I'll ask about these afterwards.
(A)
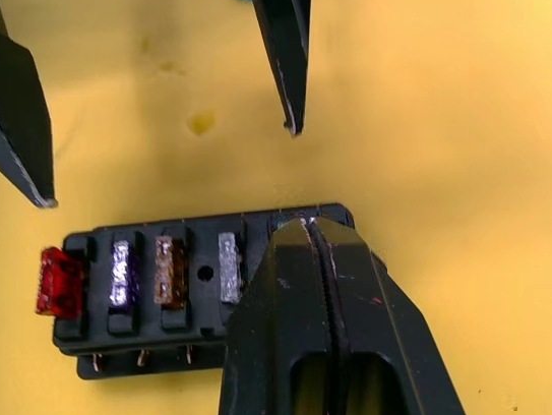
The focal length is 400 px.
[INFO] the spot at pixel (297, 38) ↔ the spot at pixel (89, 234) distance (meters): 0.084
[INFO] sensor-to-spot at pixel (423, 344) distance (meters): 0.062
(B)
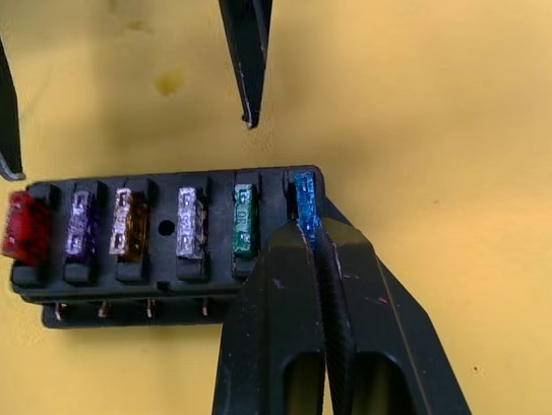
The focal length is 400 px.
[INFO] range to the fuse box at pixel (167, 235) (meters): 0.112
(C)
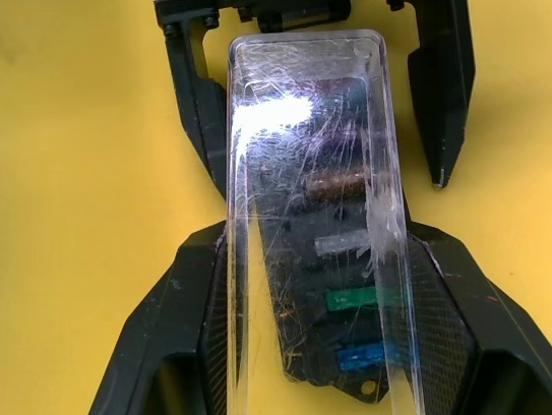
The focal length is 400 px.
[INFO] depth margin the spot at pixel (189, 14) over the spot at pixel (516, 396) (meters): 0.065
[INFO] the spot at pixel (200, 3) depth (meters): 0.123
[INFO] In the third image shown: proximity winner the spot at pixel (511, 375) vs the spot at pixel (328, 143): spot at pixel (511, 375)
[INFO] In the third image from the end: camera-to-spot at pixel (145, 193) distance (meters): 0.154
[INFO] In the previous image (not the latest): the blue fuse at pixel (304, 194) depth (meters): 0.105
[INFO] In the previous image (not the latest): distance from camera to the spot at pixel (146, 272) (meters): 0.109
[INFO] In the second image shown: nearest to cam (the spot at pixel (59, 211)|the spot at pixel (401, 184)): spot at pixel (59, 211)
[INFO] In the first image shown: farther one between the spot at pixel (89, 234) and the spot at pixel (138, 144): spot at pixel (138, 144)
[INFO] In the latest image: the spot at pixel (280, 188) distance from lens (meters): 0.094
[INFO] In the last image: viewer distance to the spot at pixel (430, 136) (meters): 0.138
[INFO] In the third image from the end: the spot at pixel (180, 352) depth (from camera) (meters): 0.125
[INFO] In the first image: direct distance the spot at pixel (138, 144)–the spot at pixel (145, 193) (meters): 0.023
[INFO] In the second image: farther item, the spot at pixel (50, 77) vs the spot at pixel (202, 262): spot at pixel (50, 77)
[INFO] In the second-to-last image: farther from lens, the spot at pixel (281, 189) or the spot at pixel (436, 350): spot at pixel (281, 189)
